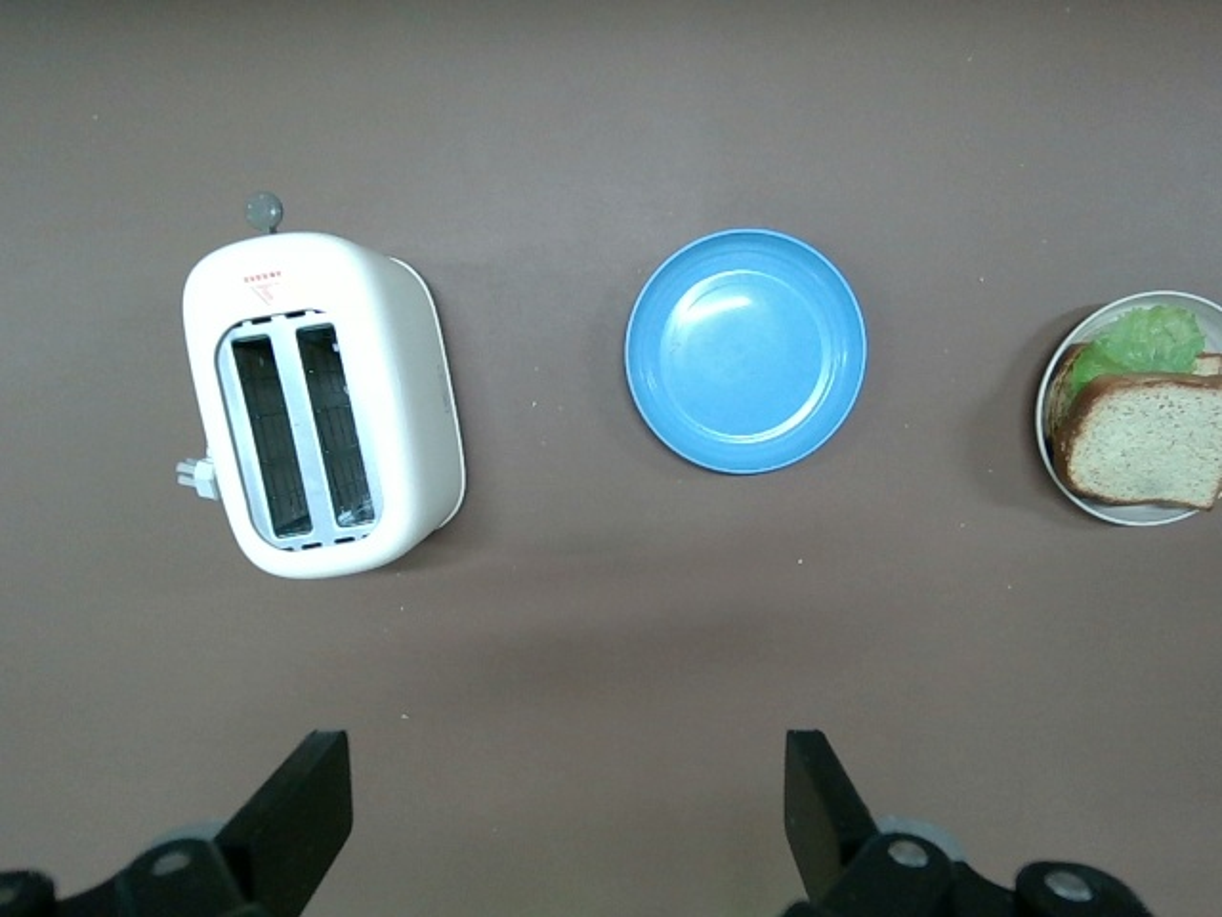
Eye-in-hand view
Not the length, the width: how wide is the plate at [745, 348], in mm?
Roughly 199 millimetres

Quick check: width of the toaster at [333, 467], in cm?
Roughly 18.6 centimetres

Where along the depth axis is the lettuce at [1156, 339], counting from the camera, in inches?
Roughly 23.3 inches

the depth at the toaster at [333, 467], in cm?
Roughly 48.6 centimetres

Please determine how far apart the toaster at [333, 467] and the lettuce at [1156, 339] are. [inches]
Roughly 25.2 inches

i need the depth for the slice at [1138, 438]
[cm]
Roughly 57.5 centimetres

